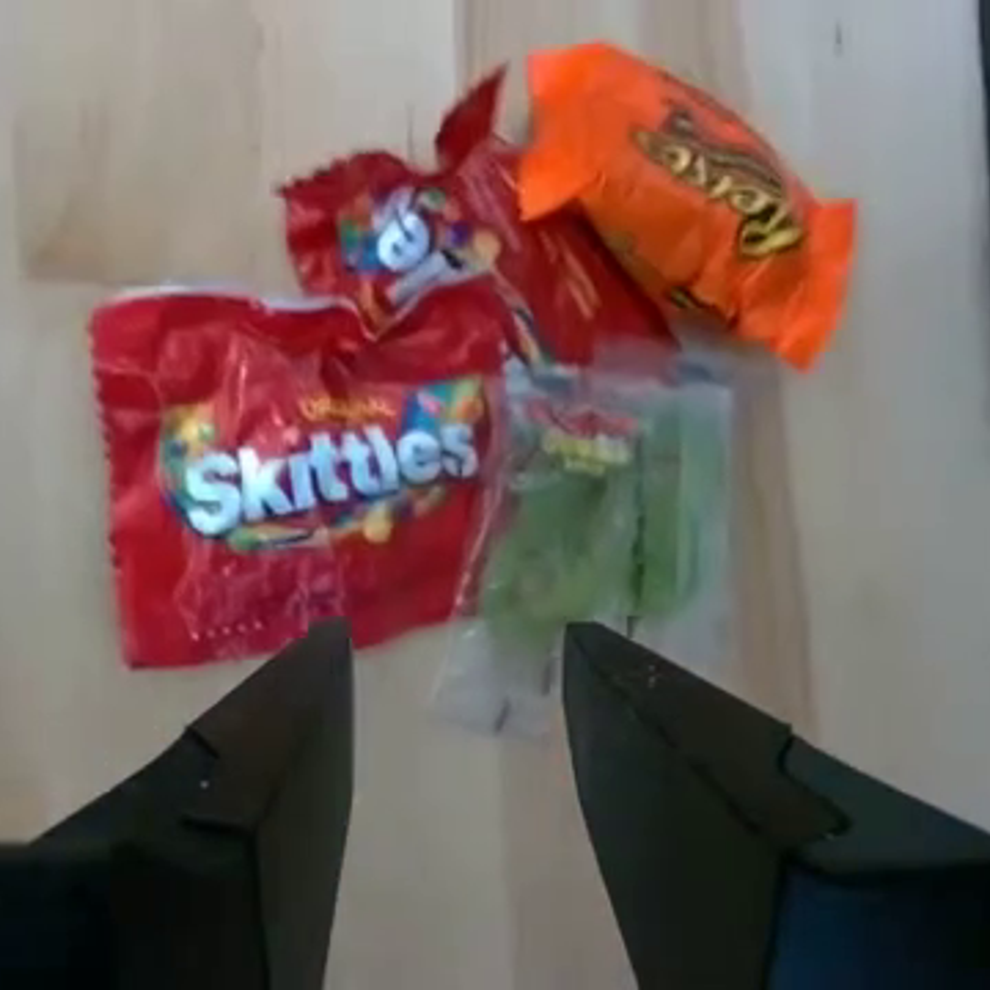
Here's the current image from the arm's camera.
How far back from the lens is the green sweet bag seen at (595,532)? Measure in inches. roughly 7.3 inches
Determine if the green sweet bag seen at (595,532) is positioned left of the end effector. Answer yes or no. no
